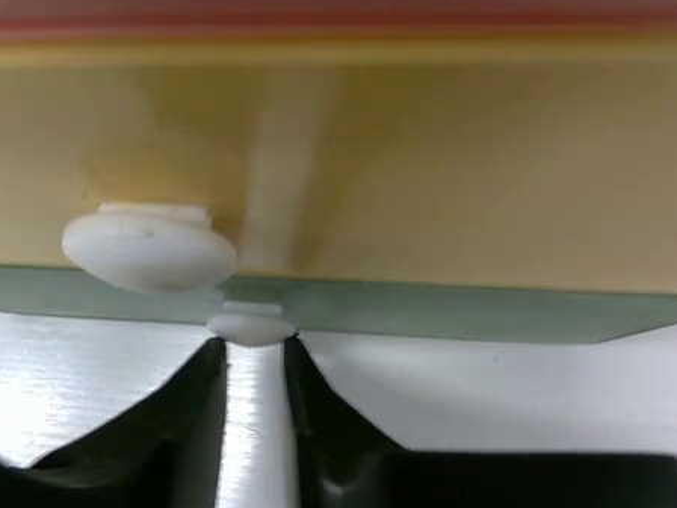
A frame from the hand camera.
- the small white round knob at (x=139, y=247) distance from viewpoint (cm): 8
